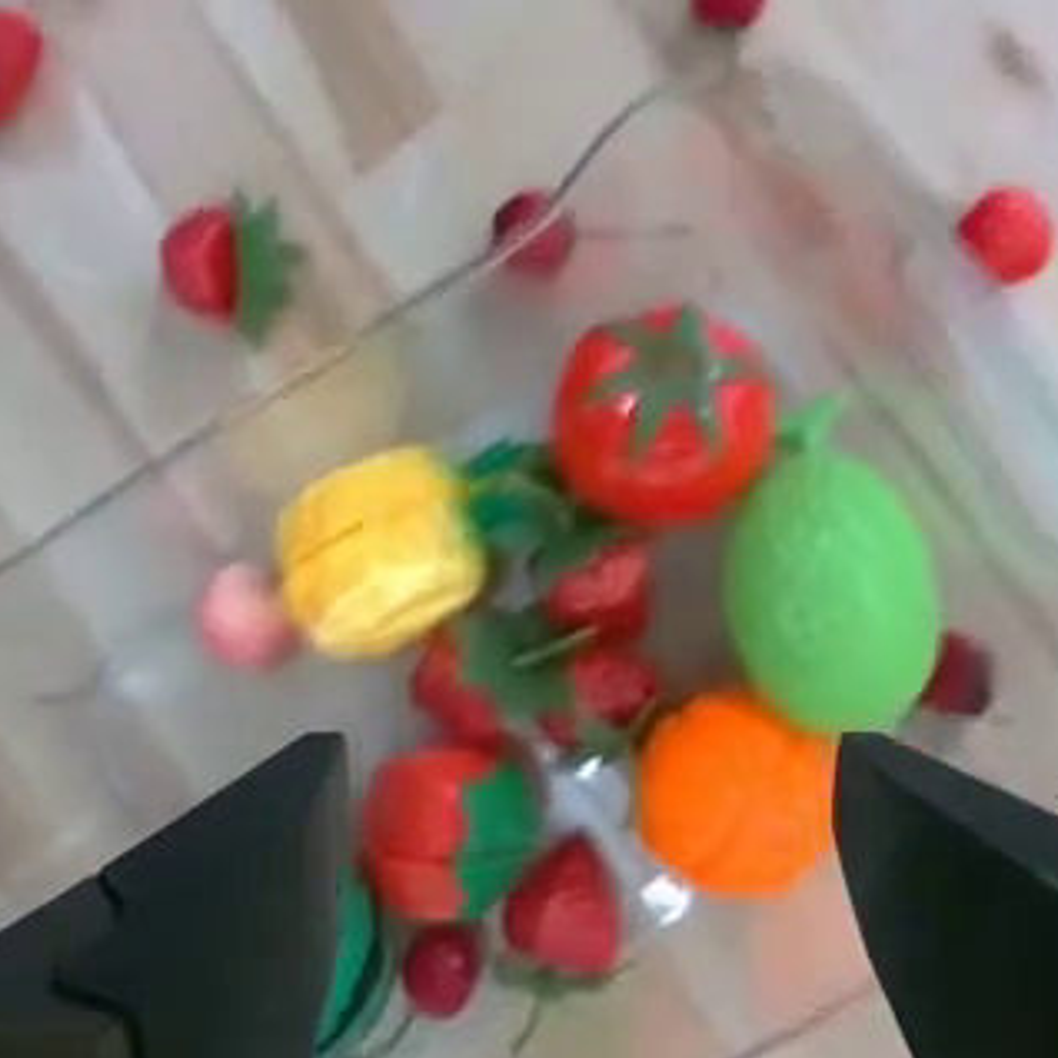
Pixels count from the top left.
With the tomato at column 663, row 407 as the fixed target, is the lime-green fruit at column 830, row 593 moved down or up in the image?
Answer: Up
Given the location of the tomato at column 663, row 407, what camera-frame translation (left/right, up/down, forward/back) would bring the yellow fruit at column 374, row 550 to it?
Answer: Right 6.8 centimeters / up 3.2 centimeters / back 1.8 centimeters
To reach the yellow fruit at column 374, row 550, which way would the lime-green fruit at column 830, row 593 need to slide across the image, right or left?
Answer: Left
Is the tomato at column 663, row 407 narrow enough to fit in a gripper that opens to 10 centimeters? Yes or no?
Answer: Yes
